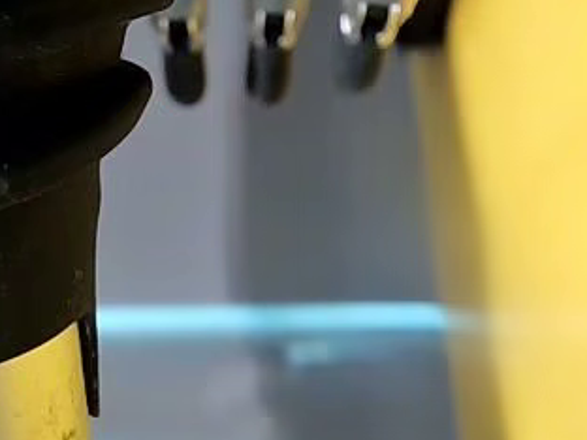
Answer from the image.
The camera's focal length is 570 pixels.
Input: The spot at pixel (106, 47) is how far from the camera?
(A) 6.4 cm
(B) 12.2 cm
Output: (A)
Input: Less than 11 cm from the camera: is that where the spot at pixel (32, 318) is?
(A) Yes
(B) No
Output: (A)
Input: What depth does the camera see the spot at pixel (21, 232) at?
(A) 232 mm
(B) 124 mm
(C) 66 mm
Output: (C)
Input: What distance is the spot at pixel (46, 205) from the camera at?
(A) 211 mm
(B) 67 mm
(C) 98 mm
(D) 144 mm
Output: (B)
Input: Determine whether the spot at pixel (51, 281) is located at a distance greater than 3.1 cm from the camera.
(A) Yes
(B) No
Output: (A)
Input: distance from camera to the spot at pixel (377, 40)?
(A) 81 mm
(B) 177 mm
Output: (B)
